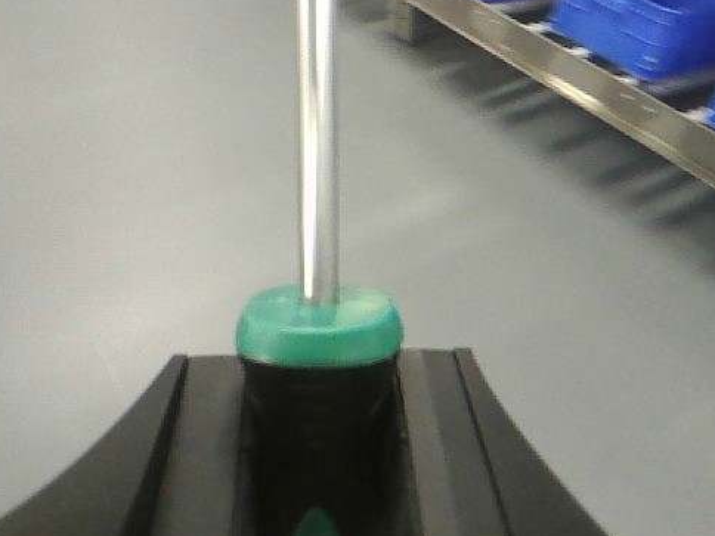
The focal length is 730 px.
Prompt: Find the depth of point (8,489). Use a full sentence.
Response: The distance between the lens and point (8,489) is 126.2 cm.

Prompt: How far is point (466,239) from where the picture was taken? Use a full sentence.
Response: Looking through the camera, point (466,239) is about 172.0 cm away.

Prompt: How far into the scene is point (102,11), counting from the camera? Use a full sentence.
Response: Measured from the camera, point (102,11) is 249.8 cm away.

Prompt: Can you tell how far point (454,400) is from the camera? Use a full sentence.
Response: From where the picture was taken, point (454,400) is about 10.6 cm away.

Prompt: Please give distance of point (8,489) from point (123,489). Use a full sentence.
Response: The straight-line distance between point (8,489) and point (123,489) is 135.7 cm.

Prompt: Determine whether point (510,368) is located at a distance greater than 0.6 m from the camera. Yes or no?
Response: Yes

